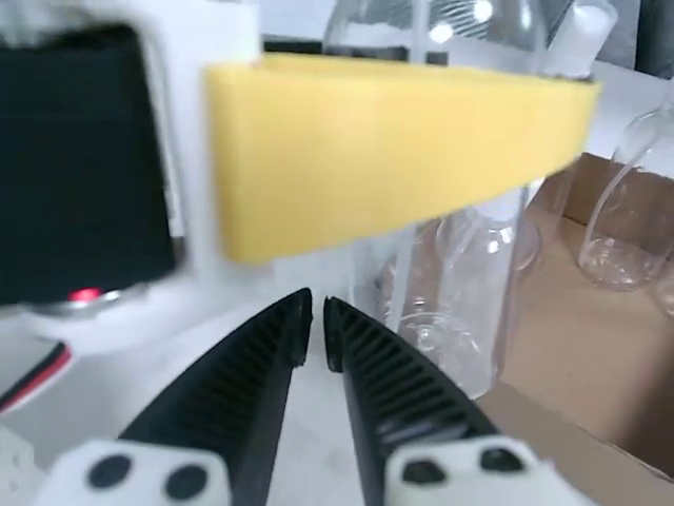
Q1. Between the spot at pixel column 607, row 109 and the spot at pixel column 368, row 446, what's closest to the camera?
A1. the spot at pixel column 368, row 446

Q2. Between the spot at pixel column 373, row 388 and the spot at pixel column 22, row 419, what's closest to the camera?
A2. the spot at pixel column 373, row 388

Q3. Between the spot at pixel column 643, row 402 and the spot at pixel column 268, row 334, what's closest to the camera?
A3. the spot at pixel column 268, row 334

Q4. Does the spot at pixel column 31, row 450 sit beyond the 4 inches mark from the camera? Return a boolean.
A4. true

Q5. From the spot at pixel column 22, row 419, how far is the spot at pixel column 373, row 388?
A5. 10.1 inches

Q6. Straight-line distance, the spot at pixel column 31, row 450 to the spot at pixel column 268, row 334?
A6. 8.4 inches

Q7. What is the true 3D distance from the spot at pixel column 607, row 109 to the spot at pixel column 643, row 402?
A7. 11.5 inches

